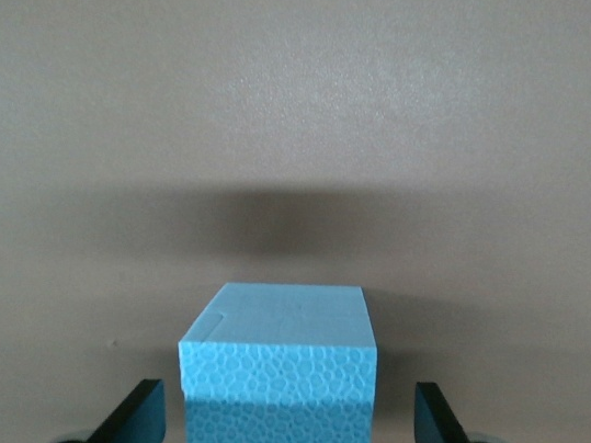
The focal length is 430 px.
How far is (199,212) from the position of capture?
190 mm

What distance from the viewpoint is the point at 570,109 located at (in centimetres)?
17.2

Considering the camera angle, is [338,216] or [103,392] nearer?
[338,216]

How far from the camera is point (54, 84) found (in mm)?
185

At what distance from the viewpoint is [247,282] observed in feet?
0.636

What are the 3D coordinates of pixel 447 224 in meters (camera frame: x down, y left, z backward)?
(0.001, -0.067, -0.183)

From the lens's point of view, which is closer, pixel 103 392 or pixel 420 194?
pixel 420 194

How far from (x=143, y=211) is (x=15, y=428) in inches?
5.12

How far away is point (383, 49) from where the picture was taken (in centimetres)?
17.3

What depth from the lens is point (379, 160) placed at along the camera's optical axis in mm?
181

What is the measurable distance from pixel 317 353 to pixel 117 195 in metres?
0.116

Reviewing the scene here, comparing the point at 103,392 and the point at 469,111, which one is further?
the point at 103,392

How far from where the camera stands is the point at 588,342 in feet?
0.616

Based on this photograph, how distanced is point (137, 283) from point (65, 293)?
0.035 meters

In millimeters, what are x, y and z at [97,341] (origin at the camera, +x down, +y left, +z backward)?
(57, 93, -204)

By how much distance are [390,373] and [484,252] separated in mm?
71

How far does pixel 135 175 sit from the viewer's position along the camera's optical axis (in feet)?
0.620

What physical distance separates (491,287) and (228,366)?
0.123 metres

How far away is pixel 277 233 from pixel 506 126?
10.8 cm

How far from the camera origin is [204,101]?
0.596ft

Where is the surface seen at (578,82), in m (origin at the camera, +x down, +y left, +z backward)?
(-0.058, -0.117, -0.170)
